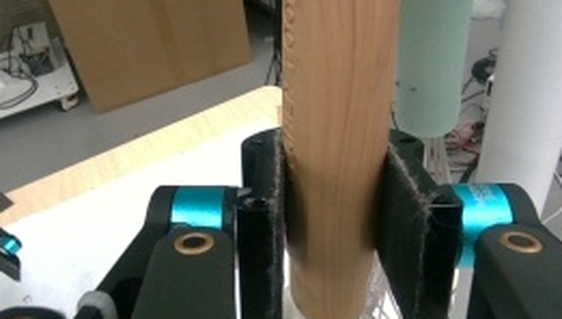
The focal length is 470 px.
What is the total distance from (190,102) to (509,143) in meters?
1.911

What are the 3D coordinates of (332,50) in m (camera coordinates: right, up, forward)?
(0.009, 0.019, 0.082)

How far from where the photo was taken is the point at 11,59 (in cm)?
218.5

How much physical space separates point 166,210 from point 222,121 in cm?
65.5

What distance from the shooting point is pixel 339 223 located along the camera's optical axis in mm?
95

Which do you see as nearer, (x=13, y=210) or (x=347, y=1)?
(x=347, y=1)

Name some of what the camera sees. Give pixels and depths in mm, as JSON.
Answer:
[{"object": "pale green handle", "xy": [440, 11], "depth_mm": 135}]

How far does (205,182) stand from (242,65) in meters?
1.637

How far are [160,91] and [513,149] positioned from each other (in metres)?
2.052

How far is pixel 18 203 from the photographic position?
2.085 ft

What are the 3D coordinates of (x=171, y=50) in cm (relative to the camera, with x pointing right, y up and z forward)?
(-46.6, 46.2, 197.8)

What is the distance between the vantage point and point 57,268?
521mm

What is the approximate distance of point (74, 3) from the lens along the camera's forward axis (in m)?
1.710

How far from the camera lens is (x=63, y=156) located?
69.70 inches

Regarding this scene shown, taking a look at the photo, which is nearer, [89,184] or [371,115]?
[371,115]

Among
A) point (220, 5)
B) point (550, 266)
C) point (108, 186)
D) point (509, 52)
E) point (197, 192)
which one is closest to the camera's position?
point (550, 266)

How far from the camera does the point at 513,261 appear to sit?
0.064m

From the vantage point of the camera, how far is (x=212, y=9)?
197.0cm
